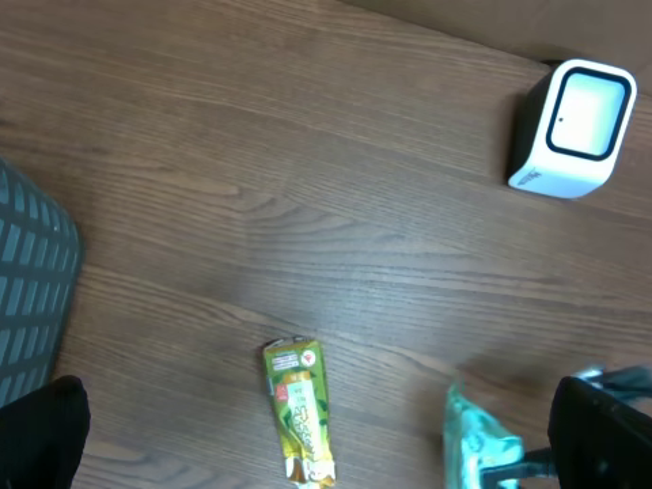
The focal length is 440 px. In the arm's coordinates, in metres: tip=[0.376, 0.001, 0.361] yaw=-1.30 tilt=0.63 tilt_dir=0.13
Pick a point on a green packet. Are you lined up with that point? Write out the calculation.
Green packet: at (292, 353)
Spot straight below the gripper: (272, 338)
Offset right in the picture: about 0.018 m
Offset up in the picture: about -0.012 m
Picture right, in the arm's axes = (cos(yaw), sin(yaw)) = (cos(-1.30), sin(-1.30)) = (0.267, -0.964)
Picture up, in the arm's axes = (-sin(yaw), cos(yaw)) = (0.964, 0.267)
Move = offset right * picture right + offset up * picture up = 0.018 * (0.267, -0.964) + (-0.012) * (0.964, 0.267) = (-0.007, -0.021) m
Goal = tip + move = (0.376, 0.001) + (-0.007, -0.021) = (0.369, -0.020) m
Length of the move = sqrt((-0.007)^2 + (-0.021)^2) = 0.022 m
Lined up (within 0.02 m)? 0.022 >= 0.02, so no
